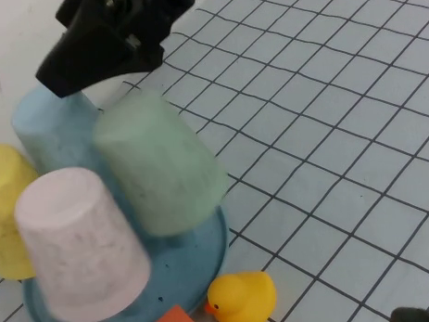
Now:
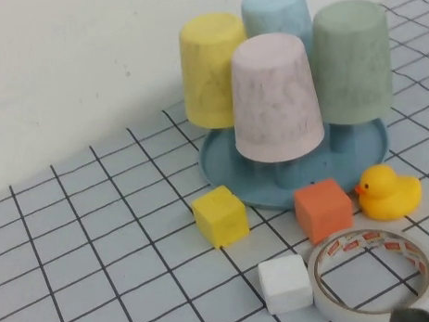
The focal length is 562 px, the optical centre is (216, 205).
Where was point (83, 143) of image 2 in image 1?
out of view
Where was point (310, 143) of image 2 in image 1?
[140, 281]
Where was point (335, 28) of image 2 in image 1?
[125, 150]
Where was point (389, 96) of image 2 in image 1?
[211, 190]
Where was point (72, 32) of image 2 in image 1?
out of view
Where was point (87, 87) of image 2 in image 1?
out of view
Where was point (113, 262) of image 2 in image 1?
out of view
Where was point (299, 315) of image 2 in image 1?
out of view
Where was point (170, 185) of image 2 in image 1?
out of view
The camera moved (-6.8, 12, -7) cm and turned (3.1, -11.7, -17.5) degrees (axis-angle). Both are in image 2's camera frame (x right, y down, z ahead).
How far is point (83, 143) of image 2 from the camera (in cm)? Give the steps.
In image 1: out of view, so can't triangulate
Depth by eye ≈ 65.3 cm
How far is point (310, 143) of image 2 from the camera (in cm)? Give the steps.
In image 1: (140, 281)
Lens distortion: small
Corrected for the turn = (140, 281) rotated by (-3.1, 11.7, 17.5) degrees = (229, 302)
Disparity in y = 302 - 143 = 159 px
Pixels from centre = 302 - 205 = 97 px
Depth = (focal length * move down - pixels from centre * move ahead) / disparity = (562 * 12 - 97 * (-7)) / 159 = (6744 - (-679)) / 159 = 7423 / 159 = 46.7 cm
